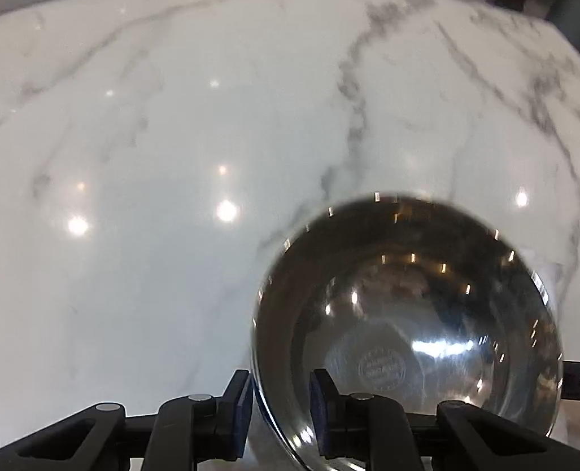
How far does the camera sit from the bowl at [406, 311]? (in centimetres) 18.3cm or so.
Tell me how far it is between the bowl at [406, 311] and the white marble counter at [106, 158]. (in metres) 0.206m or so.
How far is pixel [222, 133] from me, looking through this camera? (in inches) Approximately 10.9in.
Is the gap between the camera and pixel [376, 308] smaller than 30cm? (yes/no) Yes
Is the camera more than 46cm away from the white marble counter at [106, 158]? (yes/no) No
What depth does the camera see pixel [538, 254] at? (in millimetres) I'd say 264mm.
